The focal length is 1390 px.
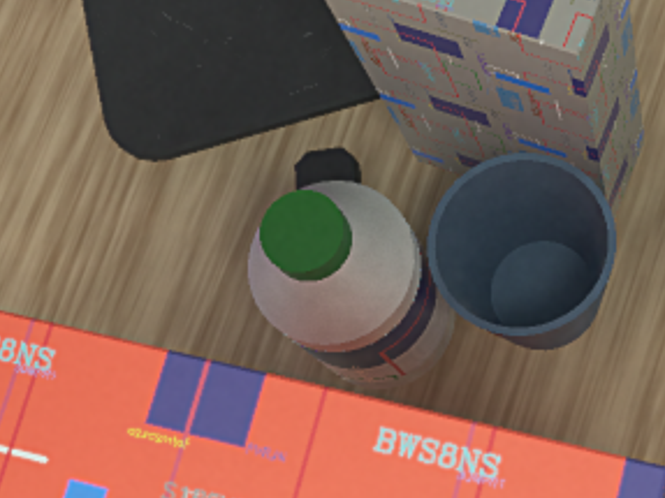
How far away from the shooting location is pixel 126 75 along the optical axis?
0.662 metres

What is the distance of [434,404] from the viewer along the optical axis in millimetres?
592

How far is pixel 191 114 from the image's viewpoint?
2.125 ft

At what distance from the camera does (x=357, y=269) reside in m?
0.500
